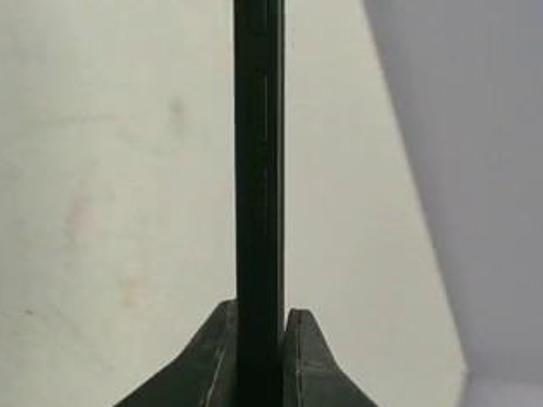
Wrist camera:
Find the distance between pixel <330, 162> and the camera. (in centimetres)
54.1

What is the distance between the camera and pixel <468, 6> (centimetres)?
55.7

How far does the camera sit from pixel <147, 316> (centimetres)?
34.8

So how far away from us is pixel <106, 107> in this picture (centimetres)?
32.4

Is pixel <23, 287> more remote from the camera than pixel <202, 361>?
yep

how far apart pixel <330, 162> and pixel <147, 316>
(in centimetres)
24.0

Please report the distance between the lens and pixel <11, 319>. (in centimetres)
27.4

